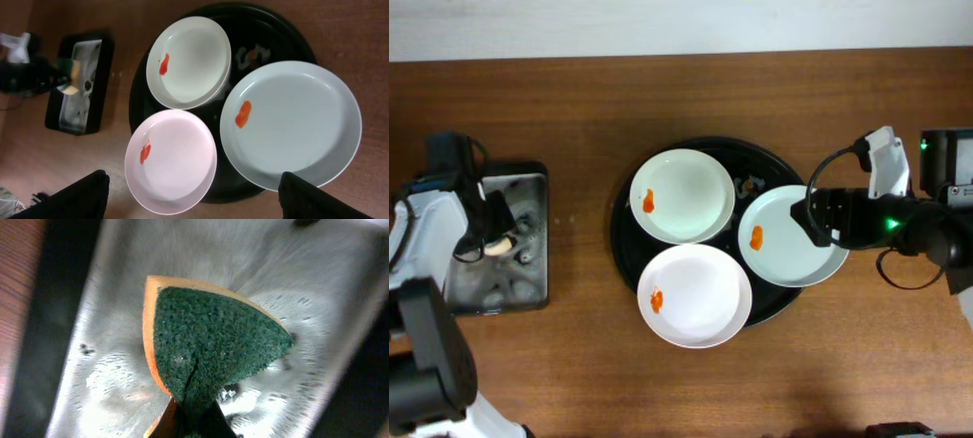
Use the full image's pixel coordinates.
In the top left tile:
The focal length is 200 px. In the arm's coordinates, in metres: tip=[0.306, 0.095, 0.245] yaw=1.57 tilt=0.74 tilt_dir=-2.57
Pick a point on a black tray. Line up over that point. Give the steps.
Black tray: at (267, 24)
Where the gripper would land: (262, 156)
Error right in the image ≈ 0.021 m
Error up in the image ≈ 0.221 m
Image right, in the arm's axes = (cos(yaw), sin(yaw)) = (cos(1.57), sin(1.57)) = (0.001, 1.000)
Image up, in the arm's axes = (-sin(yaw), cos(yaw)) = (-1.000, 0.001)
Move = error right × image right + error up × image up = 0.021 × (0.001, 1.000) + 0.221 × (-1.000, 0.001) = (-0.221, 0.021) m
Goal = tip + move = (0.306, 0.095) + (-0.221, 0.021) = (0.085, 0.116) m
Length of the move = √((-0.221)² + 0.021²) = 0.222 m
Lined up before the move (within 0.02 m)? 0.222 ≥ 0.02, so no
